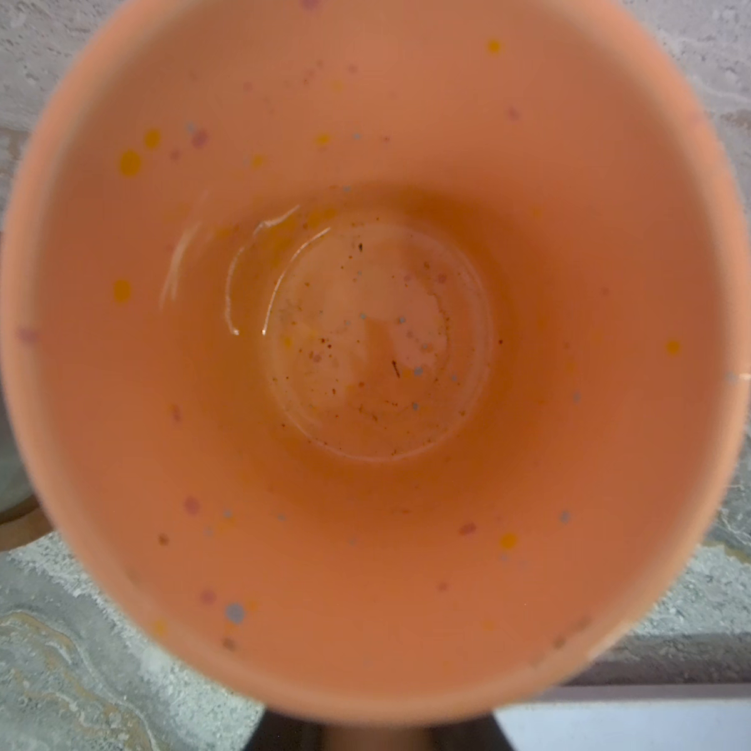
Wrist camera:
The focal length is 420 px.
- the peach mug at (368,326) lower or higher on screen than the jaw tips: higher
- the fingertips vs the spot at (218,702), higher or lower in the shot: higher
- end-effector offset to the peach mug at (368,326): 0 cm to the left, 4 cm up, 6 cm forward
